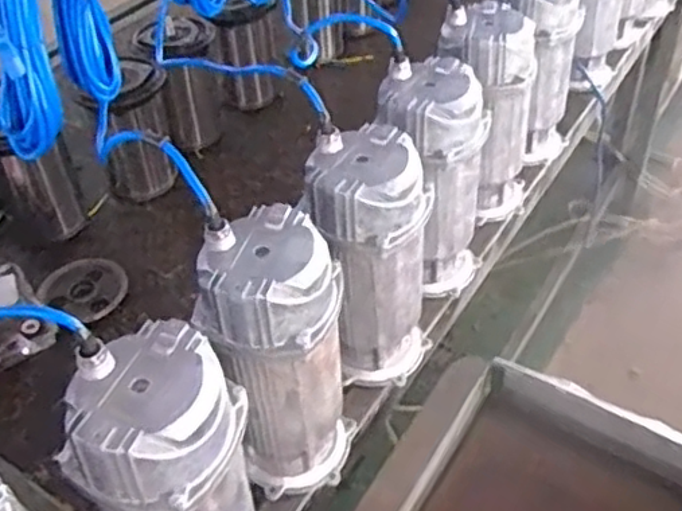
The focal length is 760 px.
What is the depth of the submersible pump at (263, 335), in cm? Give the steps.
Edge pixels: (261, 206), (282, 497)
True size ≈ 29.4 cm
Size in pixels = √((282 - 261)² + (497 - 206)²) = 292 px
Depth = focal length · true size / size in pixels = 760 · 29.4 / 292 = 76.5 cm
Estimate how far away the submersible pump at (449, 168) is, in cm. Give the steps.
Edge pixels: (405, 59), (466, 285)
True size ≈ 30.1 cm
Size in pixels = √((466 - 405)² + (285 - 59)²) = 234 px
Depth = focal length · true size / size in pixels = 760 · 30.1 / 234 = 97.8 cm
